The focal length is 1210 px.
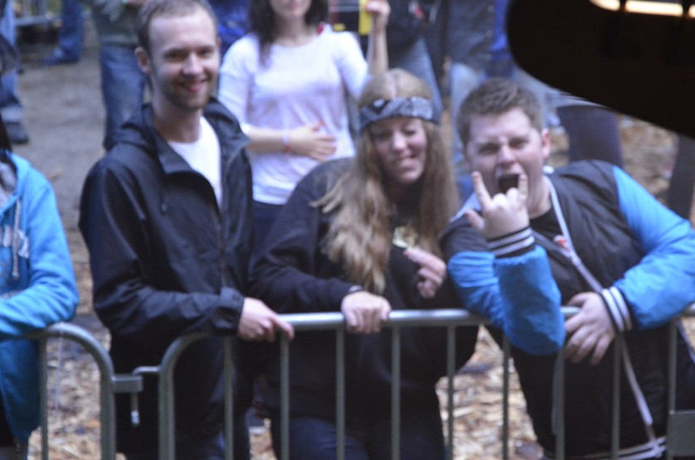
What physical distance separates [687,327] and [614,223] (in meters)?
2.78

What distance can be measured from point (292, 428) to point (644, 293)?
109 cm

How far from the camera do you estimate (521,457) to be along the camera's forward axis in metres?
4.95

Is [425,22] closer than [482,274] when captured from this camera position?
No

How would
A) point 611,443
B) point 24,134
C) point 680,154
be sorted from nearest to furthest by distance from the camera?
point 611,443
point 680,154
point 24,134

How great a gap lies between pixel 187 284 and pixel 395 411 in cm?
71

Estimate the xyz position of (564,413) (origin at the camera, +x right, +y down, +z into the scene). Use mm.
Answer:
(629, 531, 3502)

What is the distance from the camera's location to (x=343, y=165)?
12.5 feet

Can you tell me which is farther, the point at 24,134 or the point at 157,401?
the point at 24,134

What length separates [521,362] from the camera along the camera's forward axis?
355 centimetres

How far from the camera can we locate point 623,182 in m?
3.61

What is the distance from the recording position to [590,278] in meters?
3.49

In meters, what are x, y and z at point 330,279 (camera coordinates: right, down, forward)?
(-0.05, 0.15, 3.60)

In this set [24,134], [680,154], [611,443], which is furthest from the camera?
[24,134]

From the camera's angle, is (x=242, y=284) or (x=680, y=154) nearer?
(x=242, y=284)

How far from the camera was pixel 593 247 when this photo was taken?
3509 mm

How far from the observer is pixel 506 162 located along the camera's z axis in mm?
3562

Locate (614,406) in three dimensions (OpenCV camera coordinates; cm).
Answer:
(76, 50, 343)

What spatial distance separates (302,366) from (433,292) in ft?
1.44

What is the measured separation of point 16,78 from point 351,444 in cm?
501

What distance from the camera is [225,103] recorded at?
4.74 m

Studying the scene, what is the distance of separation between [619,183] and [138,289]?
1444mm

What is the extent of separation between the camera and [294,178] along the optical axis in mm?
4689
